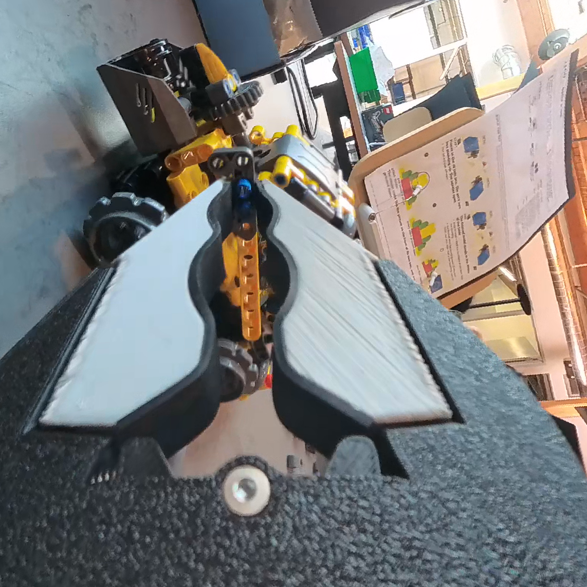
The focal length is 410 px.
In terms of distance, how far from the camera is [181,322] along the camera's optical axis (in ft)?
0.264

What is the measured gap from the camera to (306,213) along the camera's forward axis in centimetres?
11.4

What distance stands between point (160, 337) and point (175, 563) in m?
0.037

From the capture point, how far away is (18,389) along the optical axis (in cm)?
6.6

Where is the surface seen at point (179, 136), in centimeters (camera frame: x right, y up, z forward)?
(-4.7, 6.5, 15.8)

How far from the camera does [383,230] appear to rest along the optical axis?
2.050 feet

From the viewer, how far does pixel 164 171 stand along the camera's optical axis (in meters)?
0.163

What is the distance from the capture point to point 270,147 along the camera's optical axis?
0.188 metres

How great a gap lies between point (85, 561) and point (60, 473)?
0.014 m

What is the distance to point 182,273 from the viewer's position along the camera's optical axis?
0.091 metres

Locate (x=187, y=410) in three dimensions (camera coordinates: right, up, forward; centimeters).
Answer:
(-1.8, -1.9, 7.2)

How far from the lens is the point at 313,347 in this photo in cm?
7.9

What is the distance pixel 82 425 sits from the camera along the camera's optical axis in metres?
0.064

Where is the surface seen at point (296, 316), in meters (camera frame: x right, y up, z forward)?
(0.000, -0.004, 0.084)
